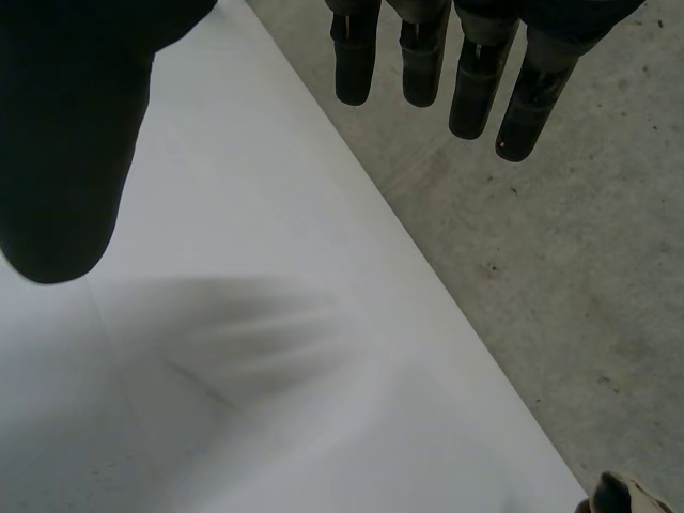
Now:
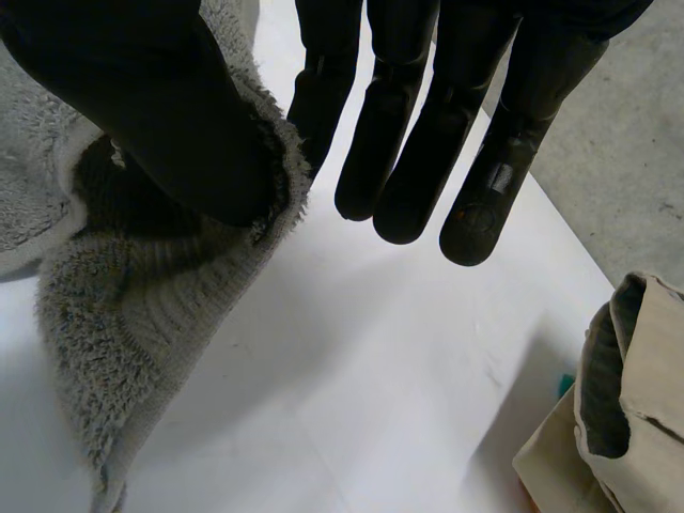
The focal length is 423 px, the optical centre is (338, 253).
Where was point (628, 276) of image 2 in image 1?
[605, 475]
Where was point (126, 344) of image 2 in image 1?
out of view
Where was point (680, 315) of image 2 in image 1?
out of view
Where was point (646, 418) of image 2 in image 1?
out of view
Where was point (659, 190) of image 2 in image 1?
[596, 363]
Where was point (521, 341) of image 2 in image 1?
out of view
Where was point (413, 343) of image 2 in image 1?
out of view
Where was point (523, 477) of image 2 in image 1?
out of view
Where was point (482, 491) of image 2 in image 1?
out of view
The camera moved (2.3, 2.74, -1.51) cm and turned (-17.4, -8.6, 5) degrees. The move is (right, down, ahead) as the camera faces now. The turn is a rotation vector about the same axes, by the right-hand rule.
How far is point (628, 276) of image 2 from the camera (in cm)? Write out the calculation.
In image 1: (605, 475)
Lens distortion: small
Without the rotation = (605, 475) rotated by (17.4, 8.6, -5) degrees = (683, 319)
Shift in x = 683 - 628 = 55 px
Pixels from centre = 683 - 338 = 345 px
Depth = (focal length * move right - pixels from centre * move ahead) / shift = (423 * 2.3 - 345 * (-1.51)) / 55 = (972.9 - (-520.95)) / 55 = 1493.85 / 55 = 27.2 cm
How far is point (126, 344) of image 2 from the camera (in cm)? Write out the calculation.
In image 1: out of view, so can't triangulate
Estimated depth ≈ 14.5 cm
